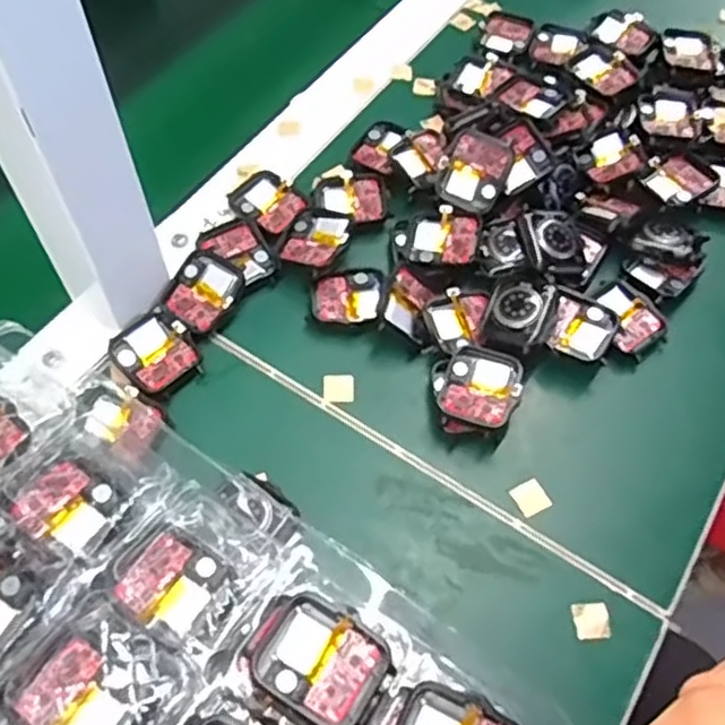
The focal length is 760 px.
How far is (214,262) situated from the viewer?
16.53 inches

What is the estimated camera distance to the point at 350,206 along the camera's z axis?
45.5 cm

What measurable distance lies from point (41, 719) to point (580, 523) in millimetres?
245

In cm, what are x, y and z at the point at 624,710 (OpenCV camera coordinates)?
(11.1, 14.7, 32.8)

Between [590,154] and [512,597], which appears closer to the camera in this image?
[512,597]

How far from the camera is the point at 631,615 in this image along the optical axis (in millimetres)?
349

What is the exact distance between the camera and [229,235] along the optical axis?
441 millimetres

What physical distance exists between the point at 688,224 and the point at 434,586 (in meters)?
0.266

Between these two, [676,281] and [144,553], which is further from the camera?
[676,281]

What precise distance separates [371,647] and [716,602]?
3.224ft

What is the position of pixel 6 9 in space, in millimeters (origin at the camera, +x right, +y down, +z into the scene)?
(-120, -119, 255)

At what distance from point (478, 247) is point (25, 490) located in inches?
10.33

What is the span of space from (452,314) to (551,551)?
133 mm

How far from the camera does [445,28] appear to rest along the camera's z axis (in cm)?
55.8

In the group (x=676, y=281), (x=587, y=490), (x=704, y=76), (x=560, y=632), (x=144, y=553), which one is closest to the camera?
(x=144, y=553)

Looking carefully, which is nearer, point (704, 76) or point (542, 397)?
point (542, 397)

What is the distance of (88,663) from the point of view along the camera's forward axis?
10.99 inches

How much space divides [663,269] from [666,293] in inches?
0.65

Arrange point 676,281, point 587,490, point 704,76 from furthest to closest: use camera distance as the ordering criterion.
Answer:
point 704,76 > point 676,281 > point 587,490

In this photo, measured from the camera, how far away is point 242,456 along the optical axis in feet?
1.251

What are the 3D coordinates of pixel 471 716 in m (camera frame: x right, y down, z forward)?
(0.037, 0.121, 0.264)

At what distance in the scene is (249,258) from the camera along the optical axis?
0.436 m

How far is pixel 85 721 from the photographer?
0.268 metres
